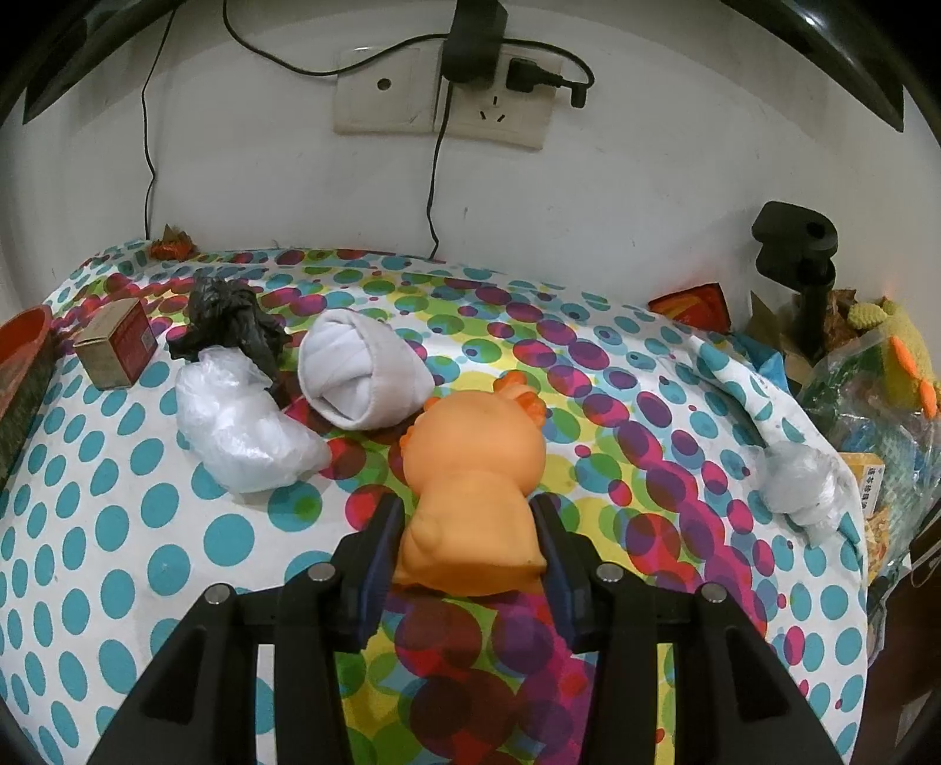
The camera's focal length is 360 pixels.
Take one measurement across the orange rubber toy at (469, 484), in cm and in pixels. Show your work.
Real size ~ 4.5 cm
Edge pixels: (407, 484), (537, 485)
Size in the image = sqrt((537 - 407)**2 + (485 - 484)**2) = 130 px
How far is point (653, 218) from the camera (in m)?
0.246
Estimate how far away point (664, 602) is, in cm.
6.6
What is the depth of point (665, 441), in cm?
18.7
